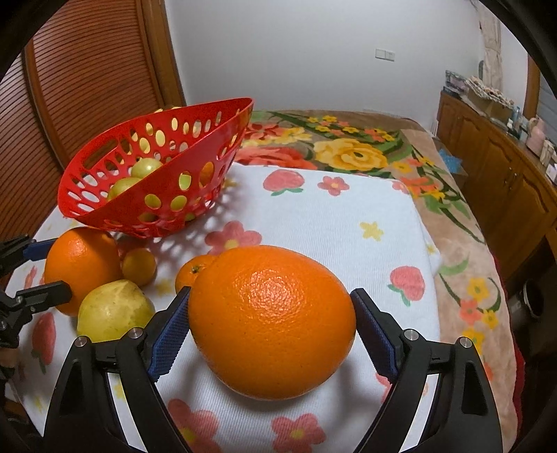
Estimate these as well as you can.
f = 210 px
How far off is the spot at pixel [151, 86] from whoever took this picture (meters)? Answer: The depth is 0.871 m.
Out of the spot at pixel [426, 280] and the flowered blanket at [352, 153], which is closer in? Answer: The spot at pixel [426, 280] is in front.
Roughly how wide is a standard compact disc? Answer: A standard compact disc is about 12 centimetres across.
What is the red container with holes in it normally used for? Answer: Holding or draining fruit
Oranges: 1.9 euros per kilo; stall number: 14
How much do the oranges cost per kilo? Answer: The oranges cost 1.9 euros per kilo.
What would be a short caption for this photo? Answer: Fruit and a tipped red bowl on a flowery tablecloth
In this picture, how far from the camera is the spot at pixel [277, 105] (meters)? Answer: Somewhere near 1.809 m.
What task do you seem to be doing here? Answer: Picking up a round orange fruit
